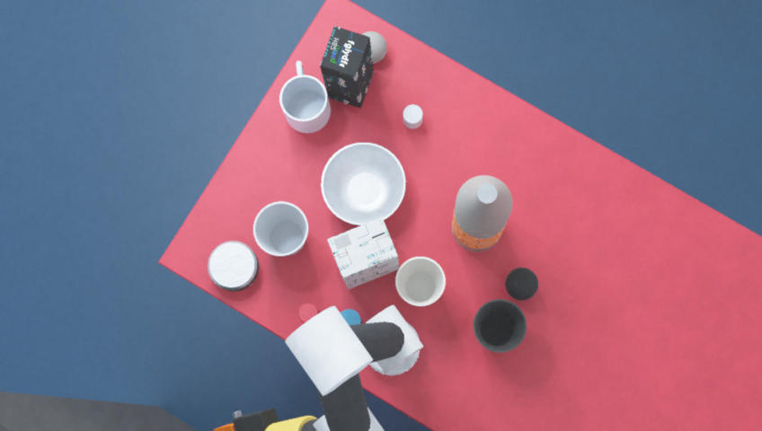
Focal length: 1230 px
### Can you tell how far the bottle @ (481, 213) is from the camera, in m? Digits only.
1.87

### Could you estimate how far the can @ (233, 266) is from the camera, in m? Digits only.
2.11

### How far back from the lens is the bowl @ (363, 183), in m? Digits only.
2.16

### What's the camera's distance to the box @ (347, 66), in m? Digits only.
1.99

